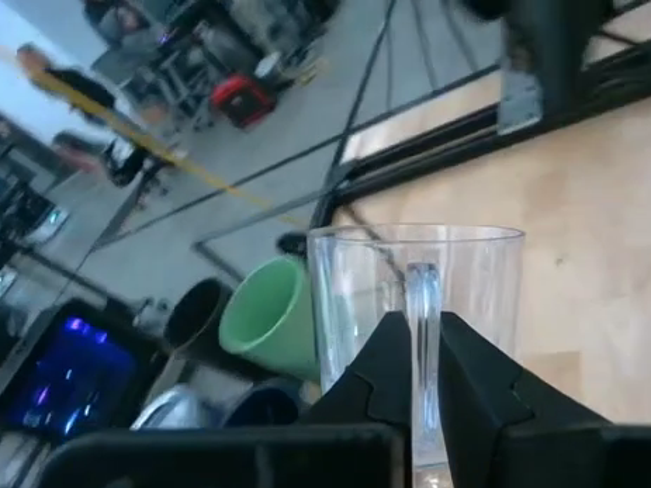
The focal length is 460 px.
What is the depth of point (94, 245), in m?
4.479
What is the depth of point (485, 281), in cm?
14.0
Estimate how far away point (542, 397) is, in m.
0.066
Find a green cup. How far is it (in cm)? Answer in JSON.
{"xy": [279, 329], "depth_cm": 32.8}
